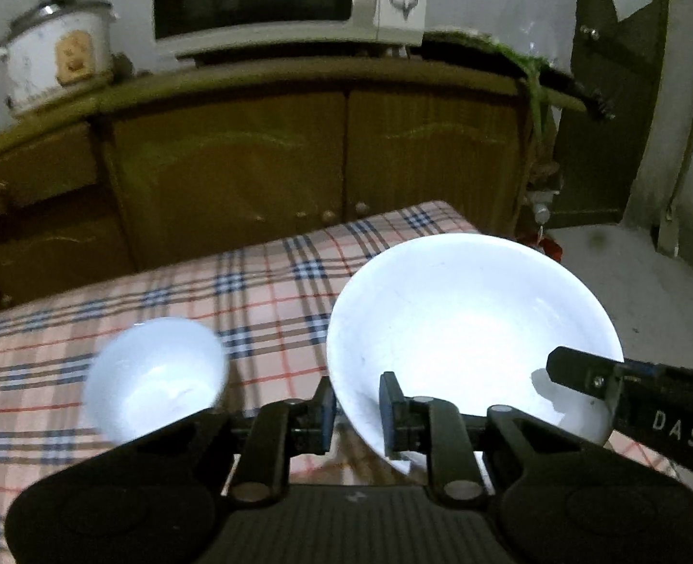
Query: Depth to the large bowl located at (x=472, y=330), please. Answer in centimetres.
Result: 19.4
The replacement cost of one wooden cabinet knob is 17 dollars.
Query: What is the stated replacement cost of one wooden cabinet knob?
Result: The stated replacement cost is 17 dollars.
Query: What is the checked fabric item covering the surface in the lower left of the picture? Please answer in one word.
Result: Tablecloth
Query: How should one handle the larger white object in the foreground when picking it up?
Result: It should be grasped firmly by its rim and kept level while it is lifted.
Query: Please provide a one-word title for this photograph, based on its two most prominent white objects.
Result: Bowls
